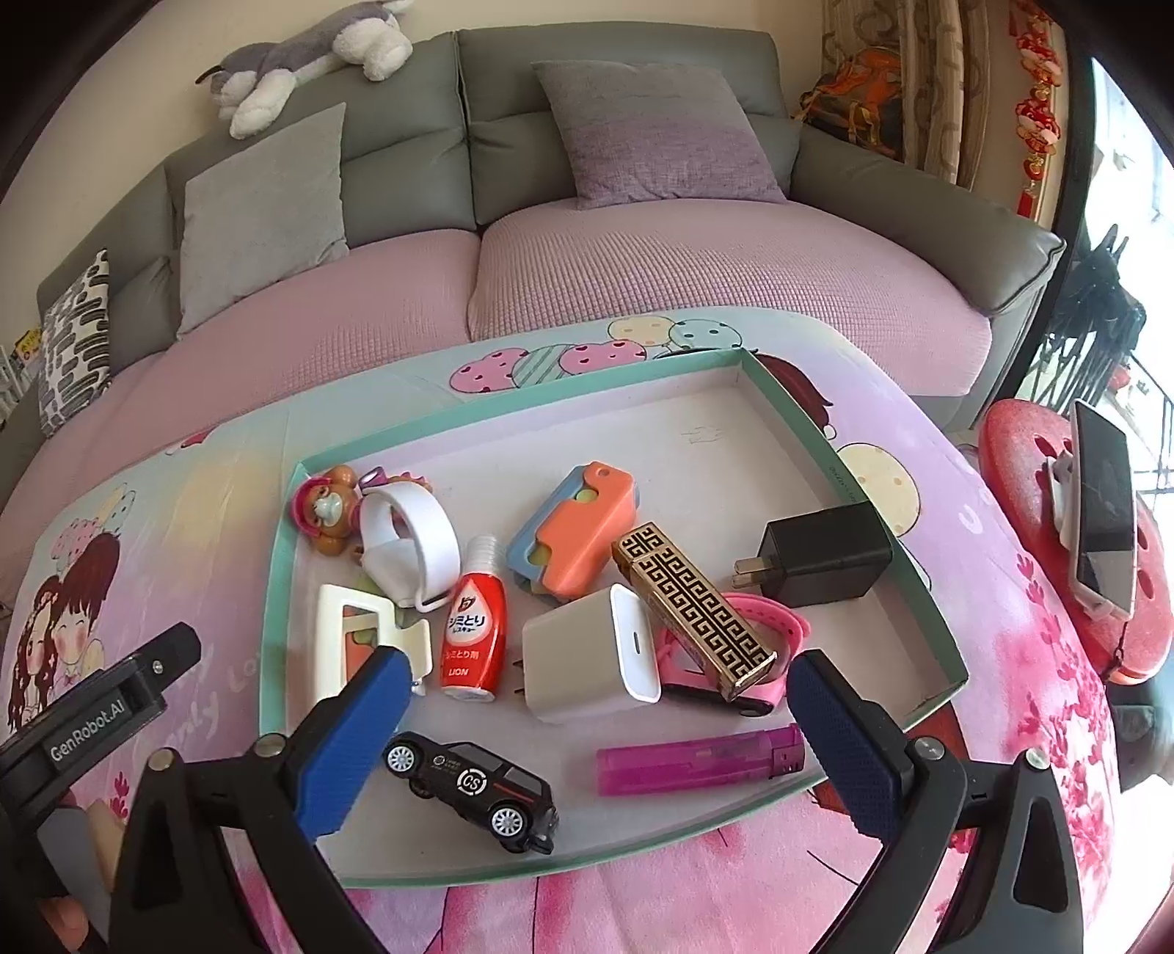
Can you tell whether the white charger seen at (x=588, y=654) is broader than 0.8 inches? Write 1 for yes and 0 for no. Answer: 1
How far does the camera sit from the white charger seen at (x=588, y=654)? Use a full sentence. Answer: The white charger seen at (x=588, y=654) lies at roughly 148 millimetres from the camera.
